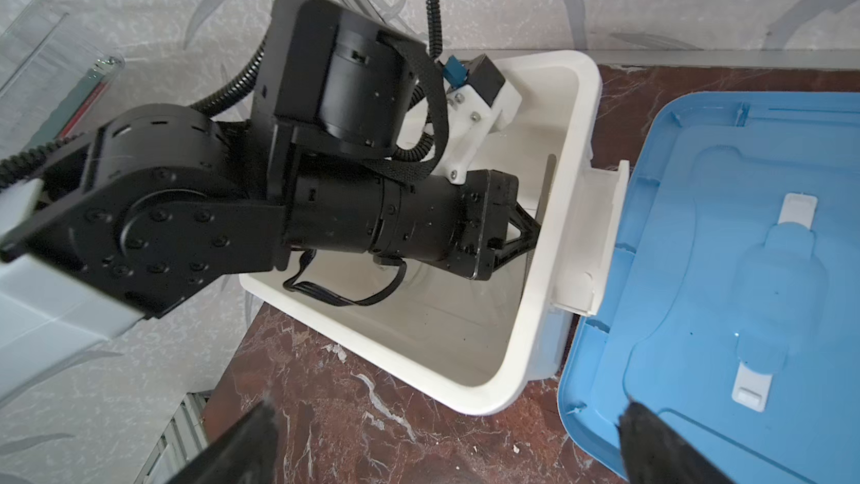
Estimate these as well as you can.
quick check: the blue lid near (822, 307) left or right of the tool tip From what I can see, right.
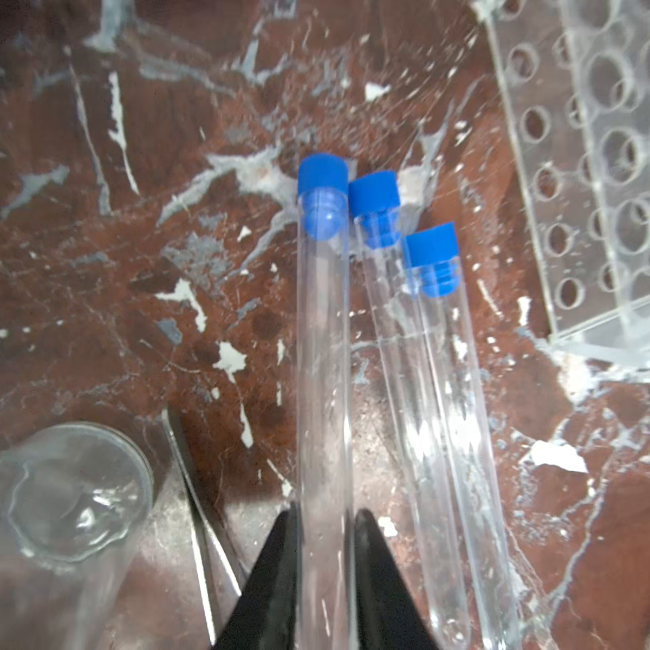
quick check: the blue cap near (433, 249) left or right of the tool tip From what I can see, right.
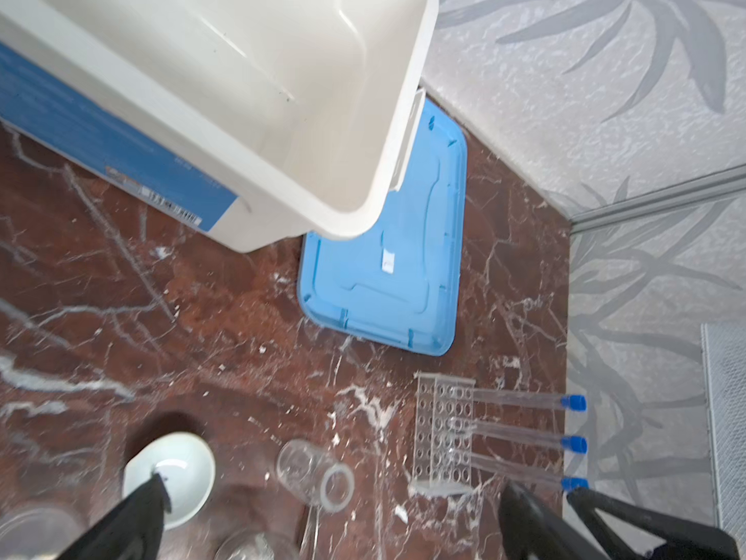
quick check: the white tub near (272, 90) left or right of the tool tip From what I can see, left.
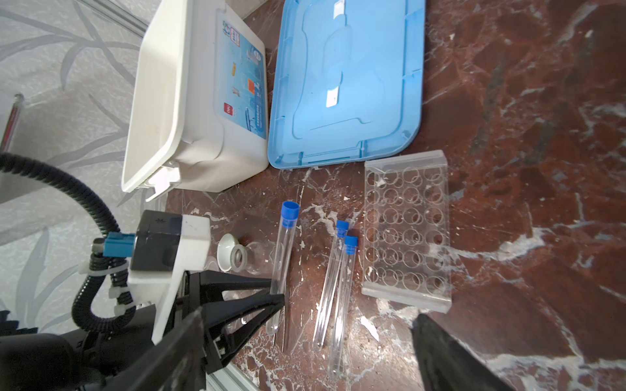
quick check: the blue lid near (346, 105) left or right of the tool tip From what I can see, right.
